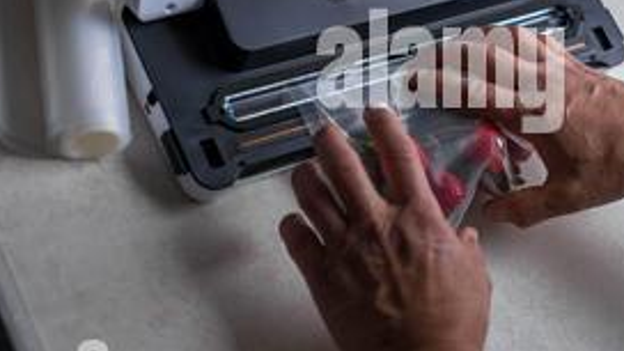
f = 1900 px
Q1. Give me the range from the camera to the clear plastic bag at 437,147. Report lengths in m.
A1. 1.55 m.

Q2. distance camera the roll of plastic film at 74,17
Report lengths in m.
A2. 1.54 m.

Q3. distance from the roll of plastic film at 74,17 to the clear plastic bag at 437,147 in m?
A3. 0.31 m.

